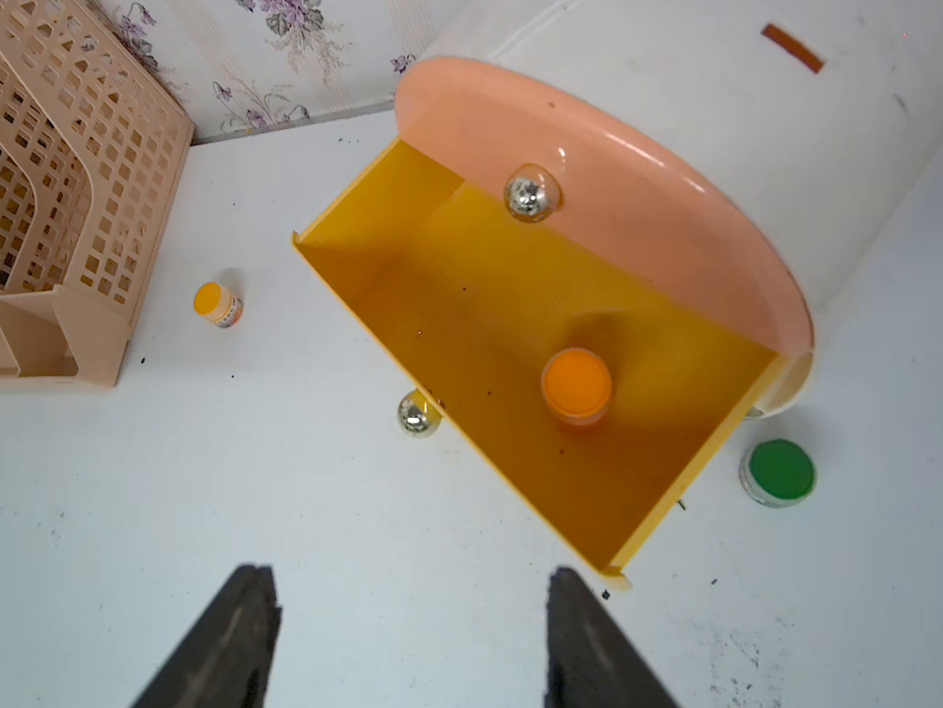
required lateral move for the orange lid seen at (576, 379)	right
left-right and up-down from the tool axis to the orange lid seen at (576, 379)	right 0.09 m, then down 0.07 m
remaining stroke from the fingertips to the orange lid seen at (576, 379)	0.16 m
